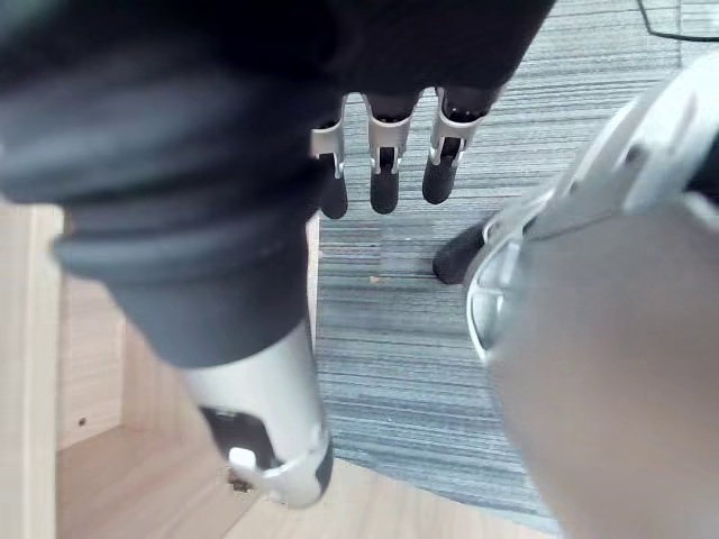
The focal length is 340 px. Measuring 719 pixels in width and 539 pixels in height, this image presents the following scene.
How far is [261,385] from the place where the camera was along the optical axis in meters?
0.07

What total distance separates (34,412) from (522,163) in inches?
24.56

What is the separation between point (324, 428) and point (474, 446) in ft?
1.82

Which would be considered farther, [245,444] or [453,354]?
[453,354]

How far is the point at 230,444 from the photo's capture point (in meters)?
0.07

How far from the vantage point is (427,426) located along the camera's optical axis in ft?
1.84

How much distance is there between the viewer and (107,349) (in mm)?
586

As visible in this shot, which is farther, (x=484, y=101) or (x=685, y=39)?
(x=685, y=39)

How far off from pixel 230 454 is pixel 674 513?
101mm

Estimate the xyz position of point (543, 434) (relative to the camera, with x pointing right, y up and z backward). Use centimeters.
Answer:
(6.5, -5.1, -11.3)

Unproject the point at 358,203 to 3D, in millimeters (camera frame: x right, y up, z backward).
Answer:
(17, 140, -596)

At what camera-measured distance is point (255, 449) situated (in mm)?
73

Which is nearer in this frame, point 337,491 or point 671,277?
point 671,277

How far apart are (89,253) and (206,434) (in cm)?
61.4

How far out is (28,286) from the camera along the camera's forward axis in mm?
184

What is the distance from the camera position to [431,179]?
0.17m

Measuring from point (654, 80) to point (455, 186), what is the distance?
316 mm

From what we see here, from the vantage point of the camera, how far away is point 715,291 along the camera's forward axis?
0.07 meters

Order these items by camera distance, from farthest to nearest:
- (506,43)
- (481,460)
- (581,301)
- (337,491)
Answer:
(481,460) → (337,491) → (581,301) → (506,43)

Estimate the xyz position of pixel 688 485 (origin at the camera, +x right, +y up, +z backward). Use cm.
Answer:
(7.5, -4.5, -7.2)

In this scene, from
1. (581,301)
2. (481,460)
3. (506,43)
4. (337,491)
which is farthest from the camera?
(481,460)

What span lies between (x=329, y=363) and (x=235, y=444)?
544 millimetres

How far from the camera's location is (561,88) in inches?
20.47
